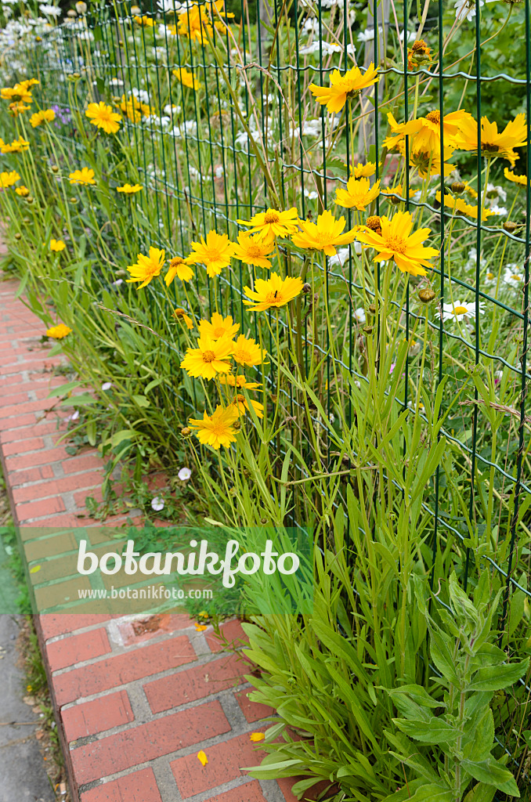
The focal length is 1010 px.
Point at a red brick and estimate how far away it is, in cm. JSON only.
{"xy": [148, 742], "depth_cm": 121.9}
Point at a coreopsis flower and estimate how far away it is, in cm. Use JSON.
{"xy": [400, 243], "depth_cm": 84.8}
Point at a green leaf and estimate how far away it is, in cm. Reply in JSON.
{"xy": [492, 774], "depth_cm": 88.2}
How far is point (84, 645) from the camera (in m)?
1.380
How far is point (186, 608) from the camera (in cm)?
142.6
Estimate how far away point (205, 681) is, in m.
1.302
